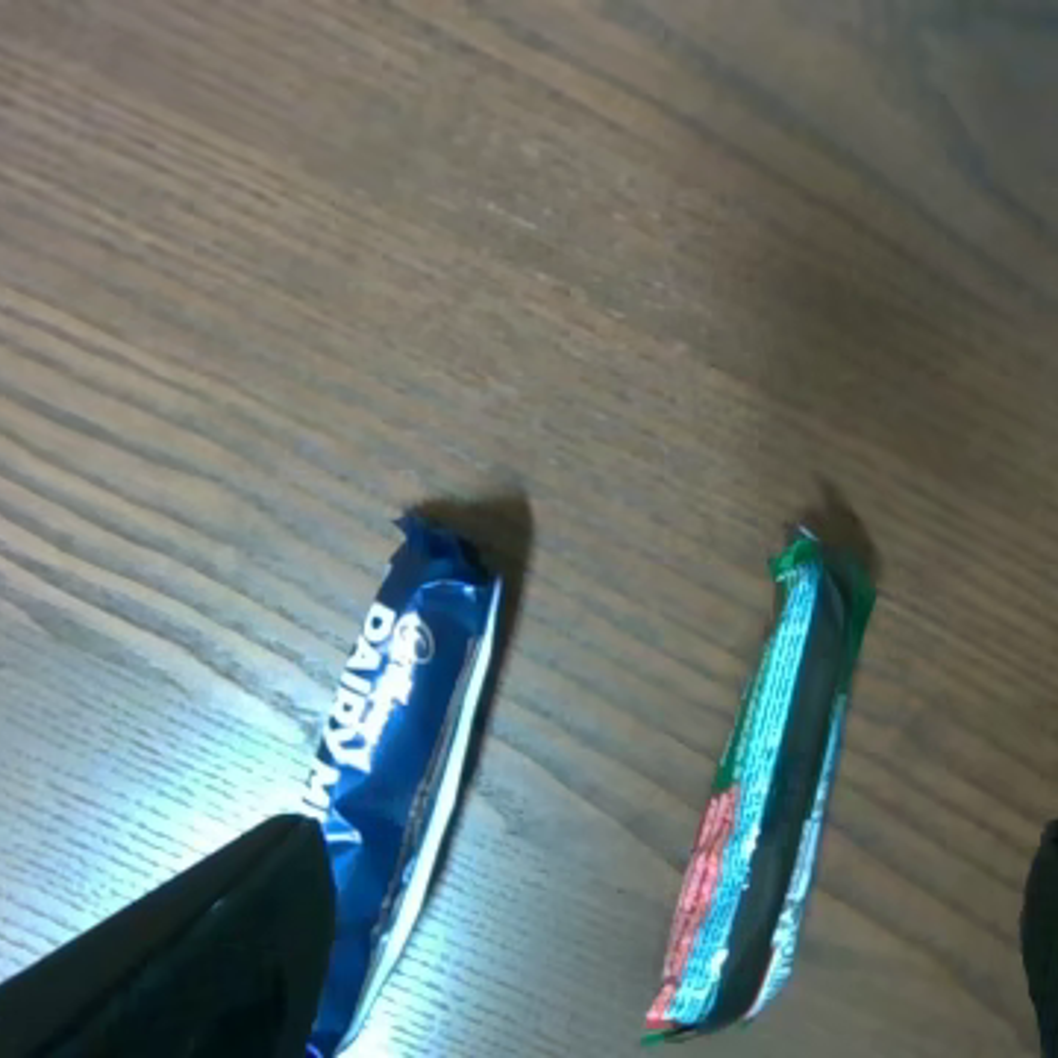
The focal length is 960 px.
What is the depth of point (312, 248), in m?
0.261
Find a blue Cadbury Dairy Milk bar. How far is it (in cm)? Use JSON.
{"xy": [401, 724], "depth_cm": 23.8}
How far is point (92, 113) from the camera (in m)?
0.257
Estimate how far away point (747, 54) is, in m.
0.270
